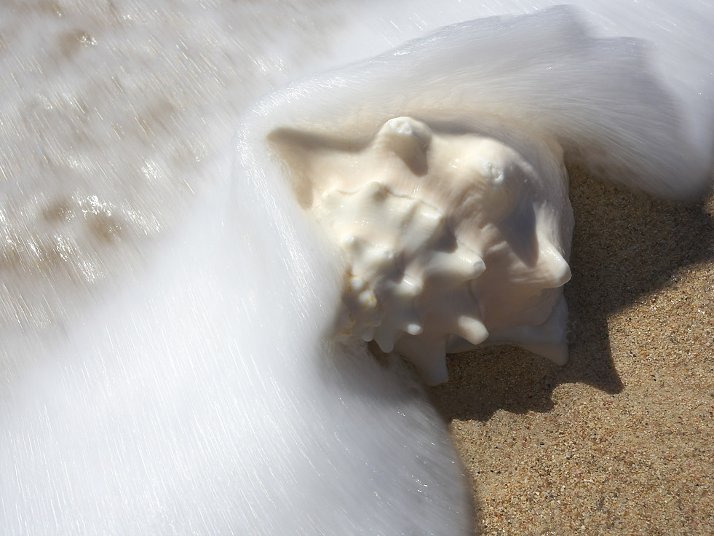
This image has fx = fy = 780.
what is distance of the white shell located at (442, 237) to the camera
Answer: roughly 365 mm
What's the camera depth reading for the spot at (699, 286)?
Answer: roughly 406 mm
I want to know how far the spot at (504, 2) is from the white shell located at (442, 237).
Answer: roughly 207 mm
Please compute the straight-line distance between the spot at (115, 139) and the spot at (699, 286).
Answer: roughly 335 mm
